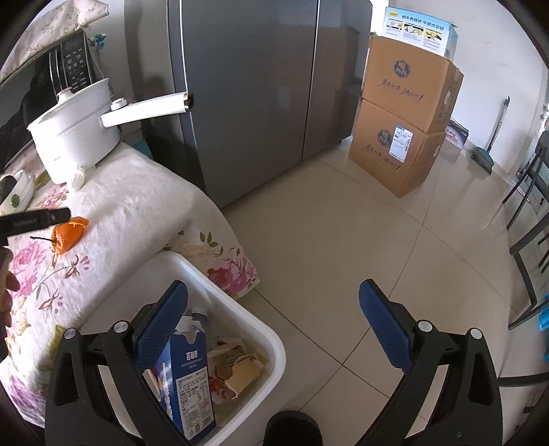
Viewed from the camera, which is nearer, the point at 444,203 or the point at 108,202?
the point at 108,202

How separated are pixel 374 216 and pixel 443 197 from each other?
1.703ft

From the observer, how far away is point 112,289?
17.7 centimetres

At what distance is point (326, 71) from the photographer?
0.568m

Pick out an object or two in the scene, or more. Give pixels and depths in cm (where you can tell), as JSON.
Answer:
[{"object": "grey fridge", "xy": [247, 86], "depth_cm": 41.6}, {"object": "white bin", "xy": [254, 326], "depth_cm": 20.7}, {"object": "blue carton", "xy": [187, 374]}]

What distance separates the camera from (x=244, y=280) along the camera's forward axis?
0.399m

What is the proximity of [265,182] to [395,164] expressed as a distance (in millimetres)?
519

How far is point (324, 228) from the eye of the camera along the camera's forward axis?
641 millimetres

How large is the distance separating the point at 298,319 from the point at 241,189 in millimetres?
400

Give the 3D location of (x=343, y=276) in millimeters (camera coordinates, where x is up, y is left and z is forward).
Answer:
(-142, -186, 535)

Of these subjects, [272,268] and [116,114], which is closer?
[116,114]

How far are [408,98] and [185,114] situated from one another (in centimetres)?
71.4

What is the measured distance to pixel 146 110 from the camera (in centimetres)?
29.6

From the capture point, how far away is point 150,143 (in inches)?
27.89

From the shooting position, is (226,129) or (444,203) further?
(444,203)

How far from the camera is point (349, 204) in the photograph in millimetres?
716

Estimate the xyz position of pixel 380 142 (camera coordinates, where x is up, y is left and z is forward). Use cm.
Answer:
(32.6, -42.7, 73.1)

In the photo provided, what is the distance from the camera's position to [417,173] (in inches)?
28.14
